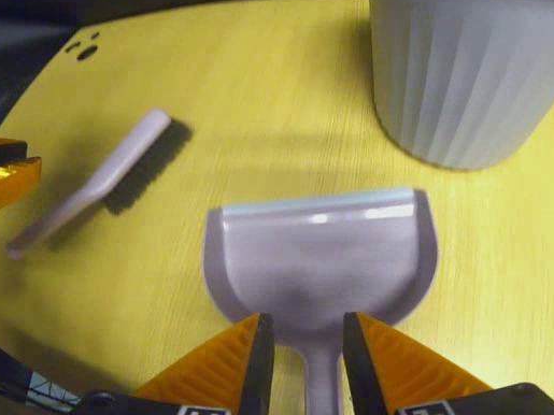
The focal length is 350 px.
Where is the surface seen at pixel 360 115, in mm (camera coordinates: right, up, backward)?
(96, 119, -373)

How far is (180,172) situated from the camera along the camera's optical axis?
0.380m

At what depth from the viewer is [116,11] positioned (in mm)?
562

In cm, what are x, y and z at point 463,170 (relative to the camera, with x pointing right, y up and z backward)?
(19.1, 4.0, -31.5)

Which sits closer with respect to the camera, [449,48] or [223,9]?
[449,48]

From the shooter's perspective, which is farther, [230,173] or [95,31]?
[95,31]

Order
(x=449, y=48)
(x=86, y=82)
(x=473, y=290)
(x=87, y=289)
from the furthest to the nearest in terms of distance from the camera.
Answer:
(x=86, y=82), (x=87, y=289), (x=473, y=290), (x=449, y=48)

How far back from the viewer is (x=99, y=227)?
364mm

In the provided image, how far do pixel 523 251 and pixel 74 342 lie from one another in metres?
0.471

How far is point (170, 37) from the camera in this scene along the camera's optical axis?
20.65 inches

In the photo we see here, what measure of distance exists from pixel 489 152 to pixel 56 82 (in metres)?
0.743

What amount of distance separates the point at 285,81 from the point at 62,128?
367 mm

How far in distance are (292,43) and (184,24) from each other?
242 millimetres

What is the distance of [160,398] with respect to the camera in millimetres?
86

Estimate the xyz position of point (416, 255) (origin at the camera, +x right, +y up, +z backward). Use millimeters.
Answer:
(120, -49, -279)

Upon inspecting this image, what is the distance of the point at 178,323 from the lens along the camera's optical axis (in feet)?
0.985

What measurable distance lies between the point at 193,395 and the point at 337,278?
21.3cm

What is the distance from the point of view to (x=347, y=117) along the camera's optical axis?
375mm

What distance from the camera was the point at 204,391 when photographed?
9.2cm

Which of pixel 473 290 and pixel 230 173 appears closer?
pixel 473 290

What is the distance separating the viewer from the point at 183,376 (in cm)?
10.0

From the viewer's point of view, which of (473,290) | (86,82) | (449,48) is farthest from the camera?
(86,82)

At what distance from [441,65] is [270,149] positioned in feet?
0.694
